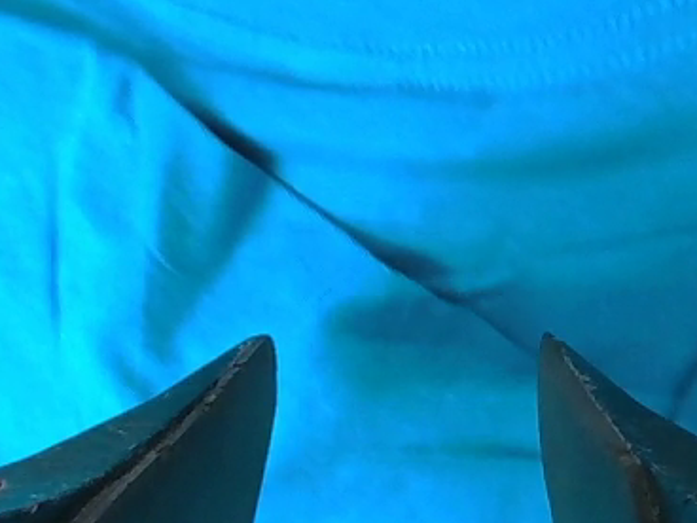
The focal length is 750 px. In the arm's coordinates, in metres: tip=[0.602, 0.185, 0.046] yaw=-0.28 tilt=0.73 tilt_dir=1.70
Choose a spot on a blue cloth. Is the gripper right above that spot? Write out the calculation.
Blue cloth: at (180, 146)
Where the gripper would land: (440, 323)
Error right in the image: about -0.064 m
Error up in the image: about 0.039 m
Image right, in the arm's axes = (cos(yaw), sin(yaw)) = (cos(-0.28), sin(-0.28)) = (0.961, -0.276)
Image up, in the arm's axes = (-sin(yaw), cos(yaw)) = (0.276, 0.961)
Move = error right * image right + error up * image up = -0.064 * (0.961, -0.276) + 0.039 * (0.276, 0.961) = (-0.051, 0.055) m
Goal = tip + move = (0.602, 0.185) + (-0.051, 0.055) = (0.551, 0.240) m
Distance to move = sqrt((-0.051)^2 + 0.055^2) = 0.075 m
Lined up (within 0.02 m)? 0.075 >= 0.02, so no
